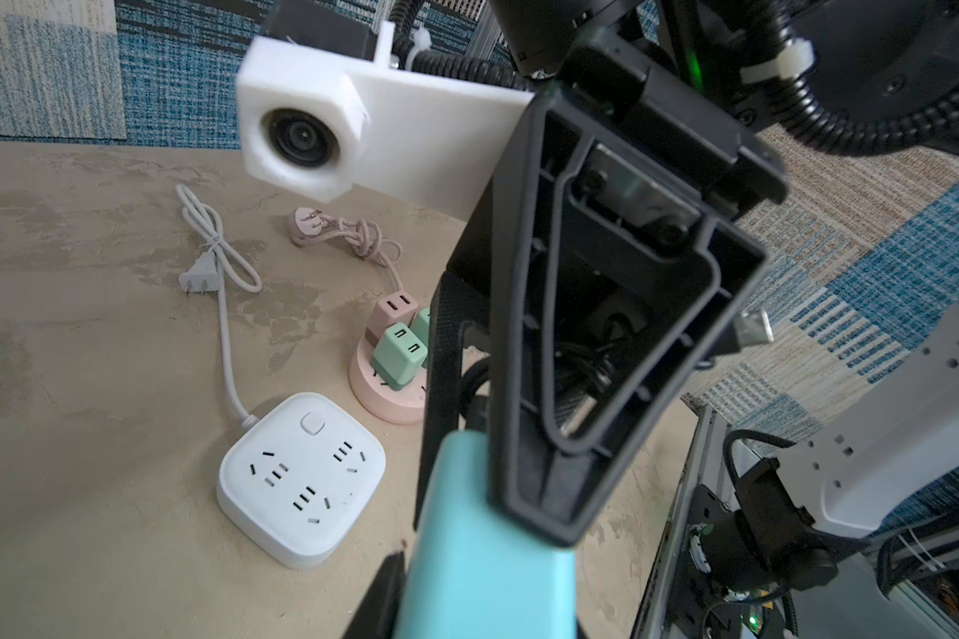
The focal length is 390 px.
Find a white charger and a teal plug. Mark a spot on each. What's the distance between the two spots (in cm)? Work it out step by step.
White charger: pixel (300, 473), depth ≈ 27.8 cm
Teal plug: pixel (400, 353), depth ≈ 34.1 cm
Gap in the image plane ≈ 9.5 cm
Depth gap = 34.1 - 27.8 = 6.3 cm
Straight-line distance = sqrt(gap in the image plane^2 + depth gap^2) = sqrt(9.5^2 + 6.3^2) = 11.4 cm
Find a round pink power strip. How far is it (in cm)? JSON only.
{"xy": [396, 406], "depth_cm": 35.7}
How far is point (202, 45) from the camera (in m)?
0.473
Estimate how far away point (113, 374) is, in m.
0.292
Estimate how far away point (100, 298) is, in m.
0.325
